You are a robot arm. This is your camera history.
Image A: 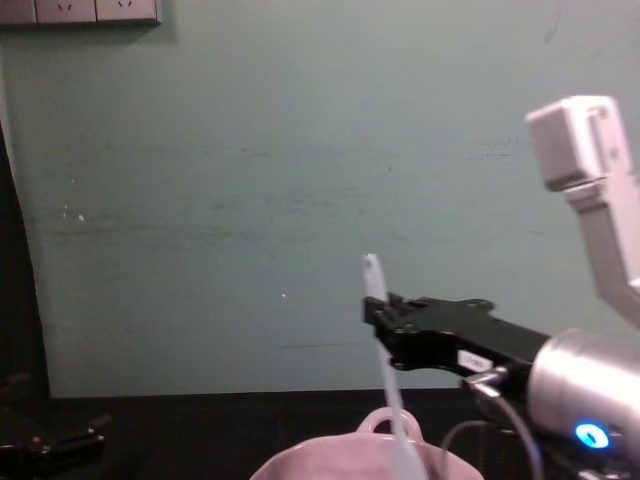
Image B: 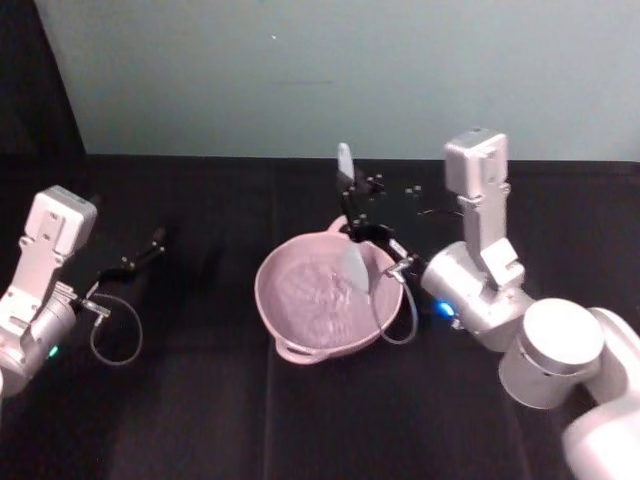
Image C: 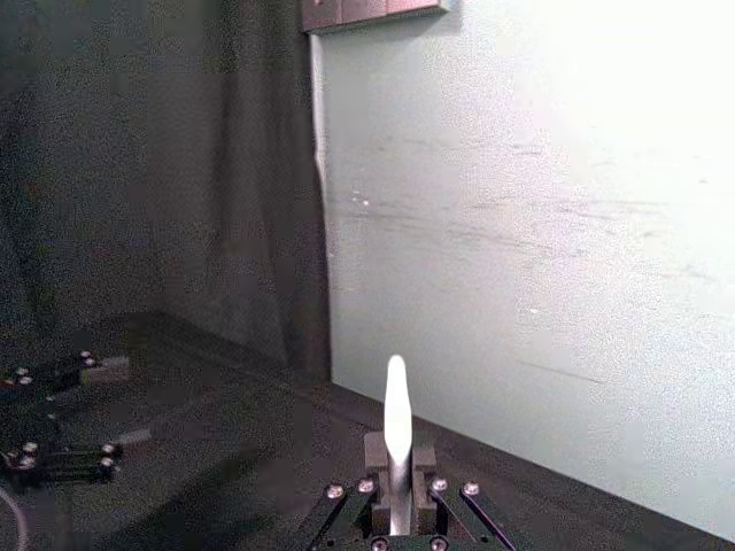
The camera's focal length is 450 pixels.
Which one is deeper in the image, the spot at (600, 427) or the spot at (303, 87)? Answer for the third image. the spot at (303, 87)
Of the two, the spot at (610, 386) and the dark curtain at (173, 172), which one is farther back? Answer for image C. the dark curtain at (173, 172)
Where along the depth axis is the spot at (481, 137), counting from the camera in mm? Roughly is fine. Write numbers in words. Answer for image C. six hundred ninety-one millimetres
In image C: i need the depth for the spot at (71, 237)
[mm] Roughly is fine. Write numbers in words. seven hundred nine millimetres
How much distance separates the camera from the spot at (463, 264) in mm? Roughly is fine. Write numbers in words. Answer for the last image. seven hundred sixty-two millimetres
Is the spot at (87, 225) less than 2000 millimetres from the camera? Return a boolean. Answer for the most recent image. true
